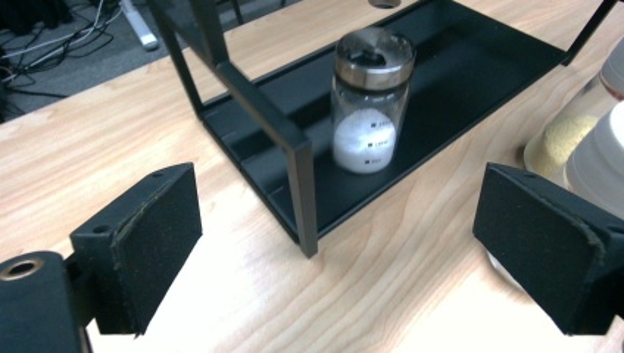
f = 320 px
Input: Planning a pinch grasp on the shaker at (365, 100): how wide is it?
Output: Approximately 5.5 cm.
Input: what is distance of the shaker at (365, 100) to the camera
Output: Approximately 21.6 cm.
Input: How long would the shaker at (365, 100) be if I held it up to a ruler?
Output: Approximately 10.7 cm.
